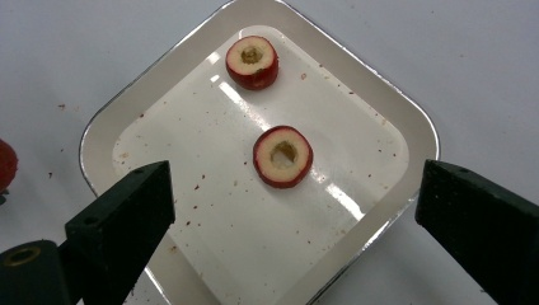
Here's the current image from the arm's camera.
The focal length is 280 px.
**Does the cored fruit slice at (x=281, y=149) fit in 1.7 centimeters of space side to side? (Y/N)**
N.

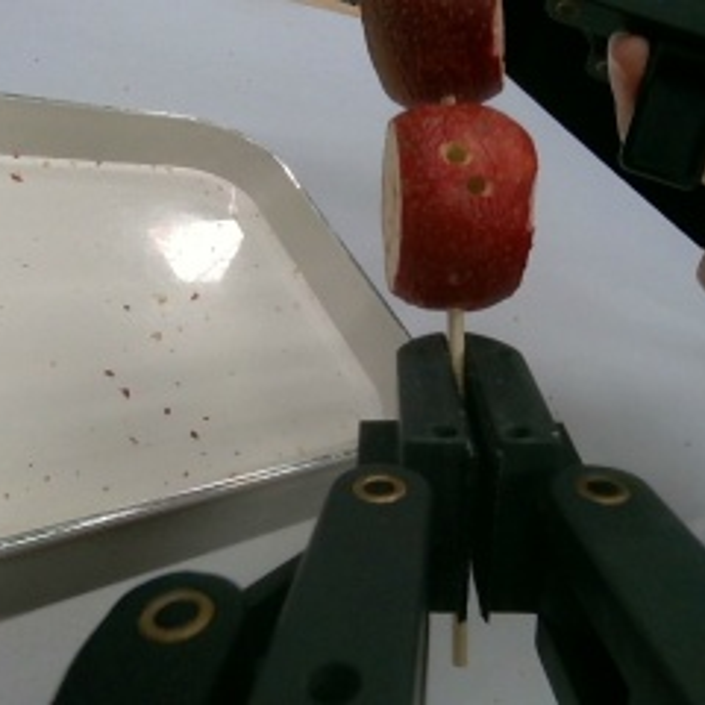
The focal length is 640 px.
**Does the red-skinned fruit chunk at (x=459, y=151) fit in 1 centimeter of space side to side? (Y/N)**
N.

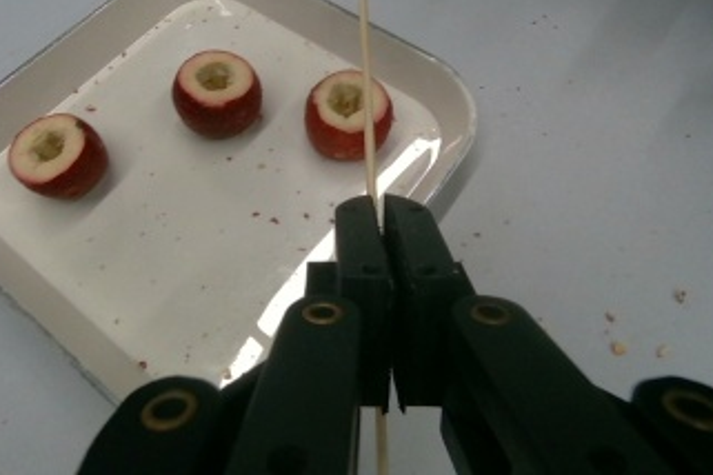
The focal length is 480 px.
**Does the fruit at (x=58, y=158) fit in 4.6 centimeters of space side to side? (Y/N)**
Y.

